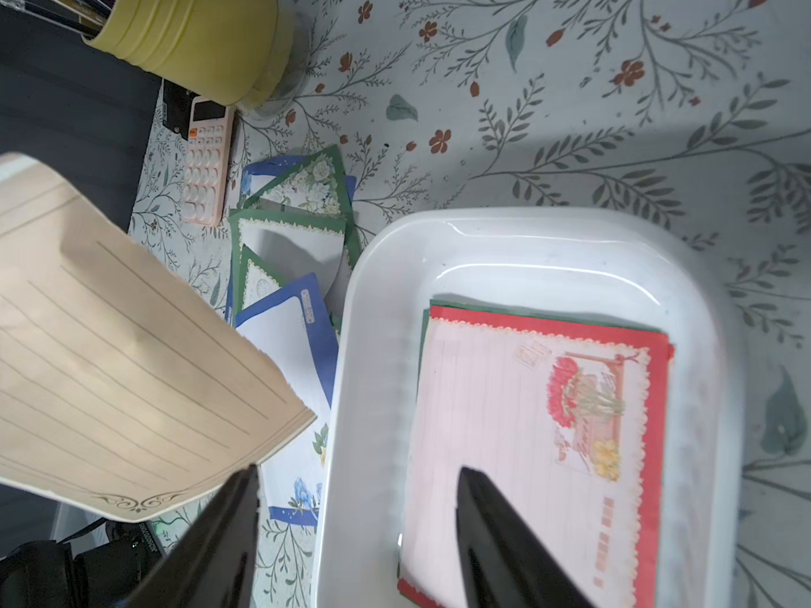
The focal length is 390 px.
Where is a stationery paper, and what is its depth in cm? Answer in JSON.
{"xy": [541, 396], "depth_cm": 20.7}
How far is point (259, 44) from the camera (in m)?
0.312
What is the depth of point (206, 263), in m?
0.444
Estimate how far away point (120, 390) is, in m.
0.155
